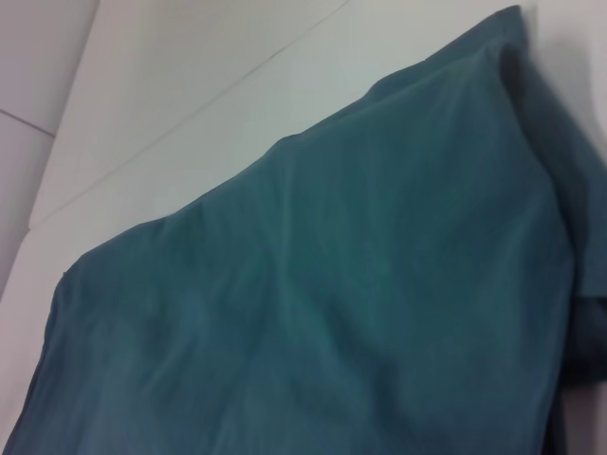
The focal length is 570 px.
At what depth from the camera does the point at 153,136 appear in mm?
616

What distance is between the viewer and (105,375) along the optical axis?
0.470 metres

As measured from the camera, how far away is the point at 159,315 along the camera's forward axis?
447 mm

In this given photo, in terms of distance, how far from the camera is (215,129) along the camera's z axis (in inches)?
19.93

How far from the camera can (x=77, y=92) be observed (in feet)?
3.122

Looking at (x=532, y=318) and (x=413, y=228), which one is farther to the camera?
(x=413, y=228)

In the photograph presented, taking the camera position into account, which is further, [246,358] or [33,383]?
[33,383]

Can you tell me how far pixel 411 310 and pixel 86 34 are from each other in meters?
0.969

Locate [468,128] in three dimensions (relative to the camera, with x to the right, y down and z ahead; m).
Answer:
(0.078, -0.050, 0.282)

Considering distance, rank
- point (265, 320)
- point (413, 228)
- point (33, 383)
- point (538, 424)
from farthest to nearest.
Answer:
point (33, 383), point (265, 320), point (413, 228), point (538, 424)

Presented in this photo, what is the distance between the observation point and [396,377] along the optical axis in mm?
256

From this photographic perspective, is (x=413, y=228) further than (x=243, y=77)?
No

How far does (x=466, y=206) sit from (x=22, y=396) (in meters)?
0.559

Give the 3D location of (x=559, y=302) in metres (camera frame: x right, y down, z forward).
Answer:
(0.093, 0.027, 0.216)

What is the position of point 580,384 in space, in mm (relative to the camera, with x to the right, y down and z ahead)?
(96, 54, 204)

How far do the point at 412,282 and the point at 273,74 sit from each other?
0.842 ft

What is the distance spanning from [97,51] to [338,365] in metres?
0.839

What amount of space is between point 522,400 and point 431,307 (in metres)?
0.059

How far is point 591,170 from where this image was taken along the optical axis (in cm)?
23.1

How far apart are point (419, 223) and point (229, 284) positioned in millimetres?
158

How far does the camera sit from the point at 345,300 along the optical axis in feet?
0.987

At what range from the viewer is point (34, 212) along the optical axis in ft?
2.884

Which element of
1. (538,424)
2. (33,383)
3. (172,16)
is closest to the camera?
(538,424)
